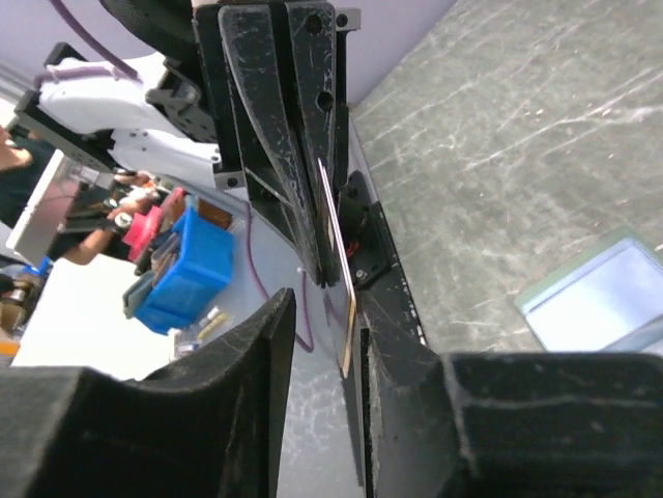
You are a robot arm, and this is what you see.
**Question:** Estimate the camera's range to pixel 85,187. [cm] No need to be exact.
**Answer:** 96 cm

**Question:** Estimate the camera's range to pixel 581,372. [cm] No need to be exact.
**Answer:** 3 cm

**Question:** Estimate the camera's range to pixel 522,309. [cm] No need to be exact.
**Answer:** 34 cm

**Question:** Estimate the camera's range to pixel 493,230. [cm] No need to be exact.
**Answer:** 40 cm

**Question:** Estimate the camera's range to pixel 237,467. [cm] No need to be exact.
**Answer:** 7 cm

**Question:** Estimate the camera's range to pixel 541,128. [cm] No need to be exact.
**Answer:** 41 cm

